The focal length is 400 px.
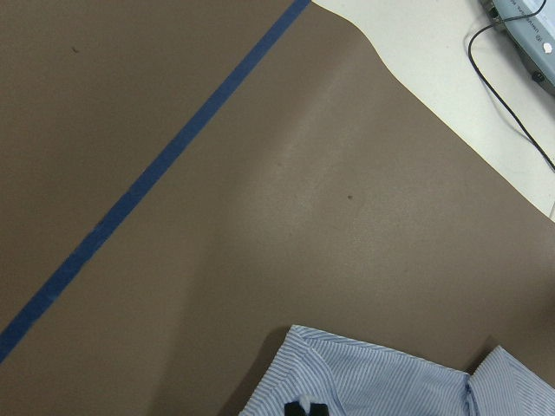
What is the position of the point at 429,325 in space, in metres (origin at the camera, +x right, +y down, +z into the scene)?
(0.116, 0.088, 0.308)

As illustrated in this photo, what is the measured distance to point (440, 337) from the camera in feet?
1.016

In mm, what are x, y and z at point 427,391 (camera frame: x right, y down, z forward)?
(111, 134, 297)

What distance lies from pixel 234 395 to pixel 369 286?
0.121 m

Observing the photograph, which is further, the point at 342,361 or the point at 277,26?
the point at 277,26

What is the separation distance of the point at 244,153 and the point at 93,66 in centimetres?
11.0

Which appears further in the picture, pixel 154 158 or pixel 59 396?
pixel 154 158

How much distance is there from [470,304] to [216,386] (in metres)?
0.212

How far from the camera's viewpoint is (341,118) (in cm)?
31.5

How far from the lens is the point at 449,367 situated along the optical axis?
308 mm

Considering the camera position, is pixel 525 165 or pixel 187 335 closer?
pixel 187 335

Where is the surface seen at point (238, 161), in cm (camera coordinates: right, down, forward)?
(-2.7, -3.4, 27.8)

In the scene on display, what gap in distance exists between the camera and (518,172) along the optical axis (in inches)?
20.70

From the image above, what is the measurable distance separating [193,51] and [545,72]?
0.502 m

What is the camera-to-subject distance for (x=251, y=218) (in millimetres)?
273

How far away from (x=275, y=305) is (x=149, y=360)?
8.4 centimetres

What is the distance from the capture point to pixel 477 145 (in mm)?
510

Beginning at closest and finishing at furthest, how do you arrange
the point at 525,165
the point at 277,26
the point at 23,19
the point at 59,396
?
the point at 59,396, the point at 23,19, the point at 277,26, the point at 525,165

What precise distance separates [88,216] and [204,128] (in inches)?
3.63

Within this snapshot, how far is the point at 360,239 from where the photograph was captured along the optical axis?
0.301 meters

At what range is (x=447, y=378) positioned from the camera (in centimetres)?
30.5

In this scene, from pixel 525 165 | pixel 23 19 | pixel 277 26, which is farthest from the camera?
pixel 525 165

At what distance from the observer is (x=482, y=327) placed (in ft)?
1.071
